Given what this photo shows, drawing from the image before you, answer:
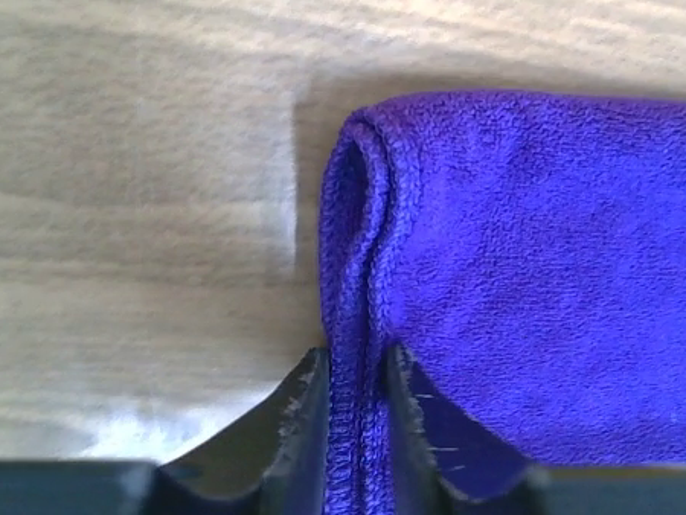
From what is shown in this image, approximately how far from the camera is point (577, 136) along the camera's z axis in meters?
0.143

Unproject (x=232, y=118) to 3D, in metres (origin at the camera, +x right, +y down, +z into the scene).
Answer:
(-0.023, -0.029, 0.127)

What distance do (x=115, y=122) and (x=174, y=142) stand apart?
0.039 feet

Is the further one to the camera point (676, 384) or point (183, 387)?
point (676, 384)

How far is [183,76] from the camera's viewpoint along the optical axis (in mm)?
121

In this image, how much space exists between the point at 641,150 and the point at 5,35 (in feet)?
0.468

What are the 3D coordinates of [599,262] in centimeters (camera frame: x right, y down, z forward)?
(7.0, 0.1, 16.1)

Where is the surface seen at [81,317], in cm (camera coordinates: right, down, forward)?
(-5.6, 1.3, 12.8)

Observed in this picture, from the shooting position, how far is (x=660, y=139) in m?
0.150

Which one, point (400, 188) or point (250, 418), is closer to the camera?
point (250, 418)

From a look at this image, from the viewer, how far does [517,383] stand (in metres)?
0.163

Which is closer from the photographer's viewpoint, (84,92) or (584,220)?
(84,92)

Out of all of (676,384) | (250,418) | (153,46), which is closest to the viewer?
(250,418)

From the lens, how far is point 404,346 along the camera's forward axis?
147mm

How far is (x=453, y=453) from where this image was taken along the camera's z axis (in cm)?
8.1

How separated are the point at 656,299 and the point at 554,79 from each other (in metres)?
0.072

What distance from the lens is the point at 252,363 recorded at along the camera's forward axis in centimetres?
14.5

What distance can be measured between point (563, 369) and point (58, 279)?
0.434 ft

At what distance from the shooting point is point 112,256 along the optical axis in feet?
0.415

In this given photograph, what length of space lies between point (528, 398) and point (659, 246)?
0.057m

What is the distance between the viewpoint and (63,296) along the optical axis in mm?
125

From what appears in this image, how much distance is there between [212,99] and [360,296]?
0.052m

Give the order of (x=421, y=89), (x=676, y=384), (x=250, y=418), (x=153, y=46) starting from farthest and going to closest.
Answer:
(x=676, y=384), (x=421, y=89), (x=153, y=46), (x=250, y=418)
